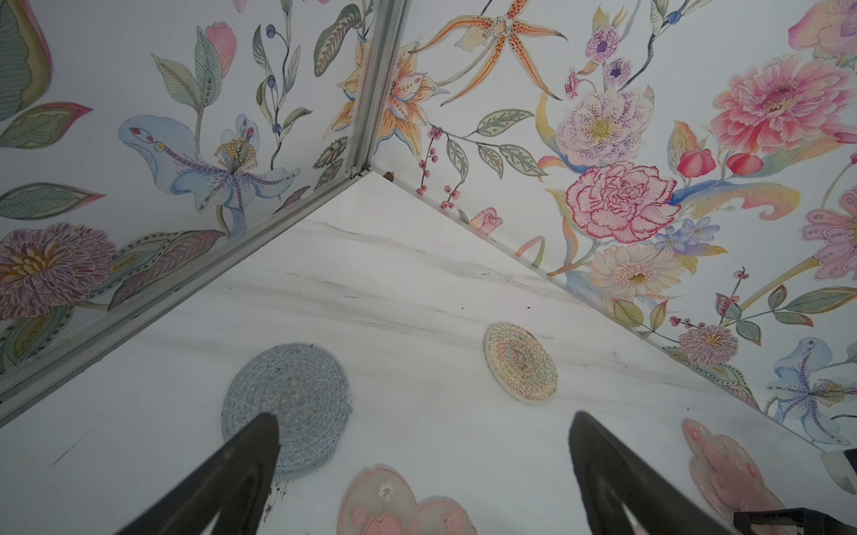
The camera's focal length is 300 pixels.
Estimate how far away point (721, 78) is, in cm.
38.1
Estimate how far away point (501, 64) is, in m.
0.458
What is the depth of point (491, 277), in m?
0.494
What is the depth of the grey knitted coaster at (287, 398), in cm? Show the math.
Real size ≈ 10.8 cm
Edge pixels: (243, 367), (336, 447)
Size in pixels = √((336 − 243)² + (447 − 367)²) = 123 px
Depth = focal length × real size ÷ size in pixels = 300 × 10.8 ÷ 123 = 26.3 cm
